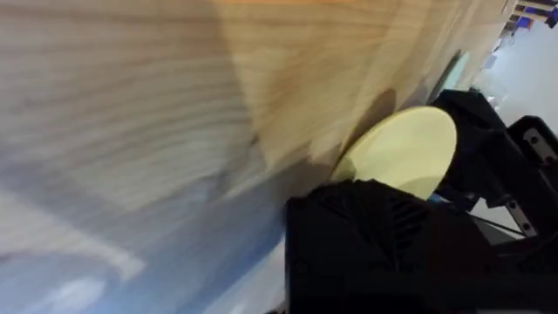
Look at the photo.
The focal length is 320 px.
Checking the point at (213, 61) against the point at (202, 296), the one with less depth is the point at (213, 61).
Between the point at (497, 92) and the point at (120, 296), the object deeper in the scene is the point at (497, 92).
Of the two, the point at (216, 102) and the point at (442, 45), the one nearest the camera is the point at (216, 102).
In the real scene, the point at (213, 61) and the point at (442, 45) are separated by 0.290 m, point to point.
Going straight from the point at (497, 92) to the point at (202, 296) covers 2.778 m.
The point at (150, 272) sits 0.091 m from the camera.
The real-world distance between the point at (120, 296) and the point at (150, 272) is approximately 0.009 m.
